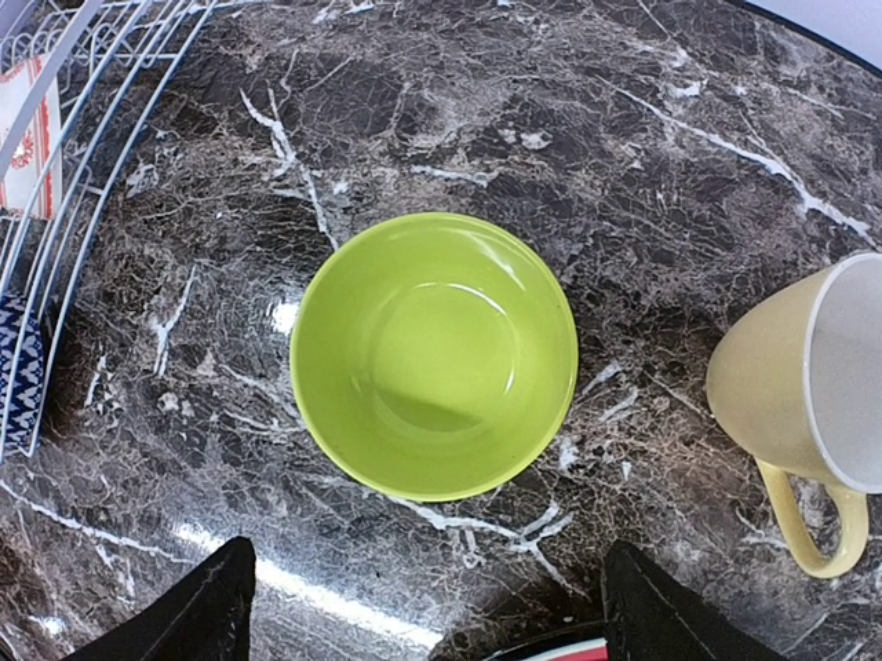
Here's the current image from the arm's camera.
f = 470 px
| claw alignment to the yellow mug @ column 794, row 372 (centimeters; positive means right and down) | (11.2, -2.6) |
| side shift to align with the lime-green bowl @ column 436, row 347 (centimeters; count right as positive) | 0.3 |
| gripper advance to level with the yellow mug (centimeters) | 3.7 |
